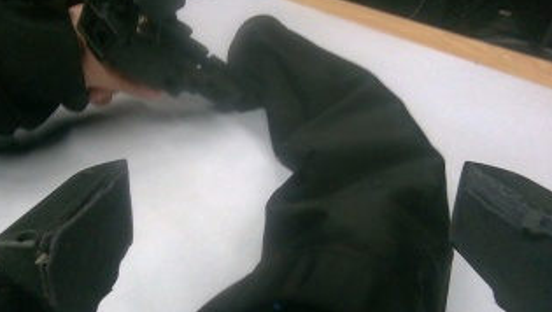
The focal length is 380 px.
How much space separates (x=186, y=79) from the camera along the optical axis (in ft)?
0.96

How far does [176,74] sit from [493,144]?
246 millimetres

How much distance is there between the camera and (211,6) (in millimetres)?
544

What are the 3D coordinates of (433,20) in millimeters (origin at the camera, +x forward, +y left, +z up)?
(1578, -633, 548)

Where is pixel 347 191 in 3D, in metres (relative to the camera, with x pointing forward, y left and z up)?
(0.192, -0.035, -0.018)

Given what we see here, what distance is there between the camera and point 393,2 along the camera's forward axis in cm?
158.1

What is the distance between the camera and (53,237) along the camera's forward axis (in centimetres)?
6.0

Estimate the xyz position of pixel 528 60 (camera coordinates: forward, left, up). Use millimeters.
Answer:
(441, -280, 106)

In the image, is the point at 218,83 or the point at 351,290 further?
the point at 218,83

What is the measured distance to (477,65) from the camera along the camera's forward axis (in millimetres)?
393

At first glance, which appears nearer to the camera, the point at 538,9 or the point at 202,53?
the point at 202,53

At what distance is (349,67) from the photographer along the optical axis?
11.25 inches

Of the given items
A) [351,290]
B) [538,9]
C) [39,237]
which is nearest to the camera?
[39,237]

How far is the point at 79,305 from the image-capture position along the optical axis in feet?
0.22

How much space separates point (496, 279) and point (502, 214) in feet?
0.05

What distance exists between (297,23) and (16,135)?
13.37 inches

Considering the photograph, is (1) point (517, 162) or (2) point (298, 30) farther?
(2) point (298, 30)

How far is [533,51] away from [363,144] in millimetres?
1726

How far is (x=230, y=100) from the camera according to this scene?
0.33 meters

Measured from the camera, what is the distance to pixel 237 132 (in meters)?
0.32

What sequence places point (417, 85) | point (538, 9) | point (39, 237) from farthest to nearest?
1. point (538, 9)
2. point (417, 85)
3. point (39, 237)

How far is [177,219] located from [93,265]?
18.1 cm
